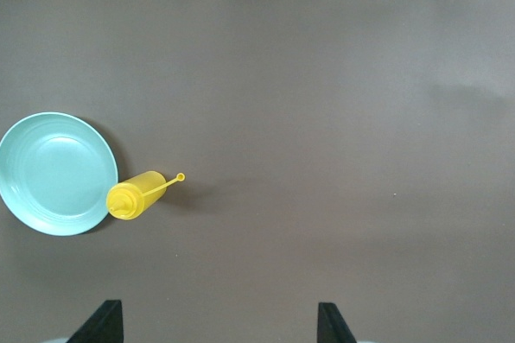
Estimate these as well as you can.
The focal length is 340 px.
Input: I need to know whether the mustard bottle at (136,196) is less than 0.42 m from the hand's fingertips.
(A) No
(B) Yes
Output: (B)
